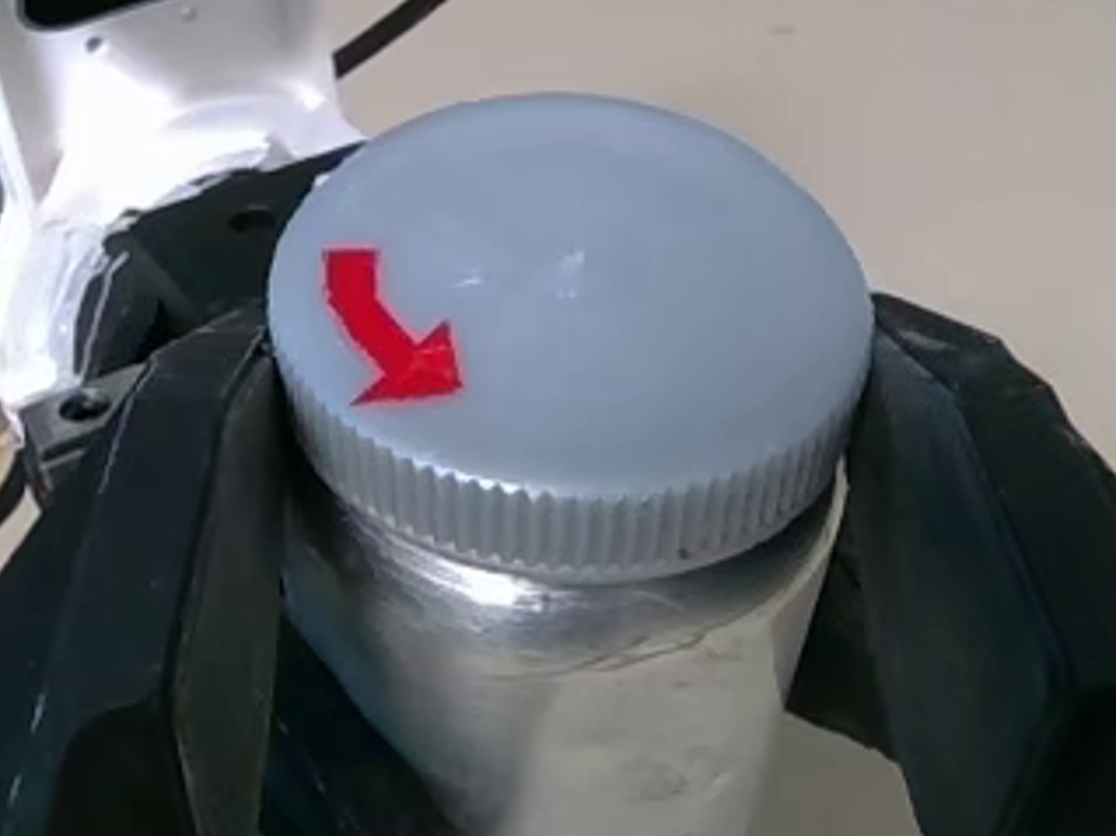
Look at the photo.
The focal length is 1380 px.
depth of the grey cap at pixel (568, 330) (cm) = 11
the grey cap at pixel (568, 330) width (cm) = 5
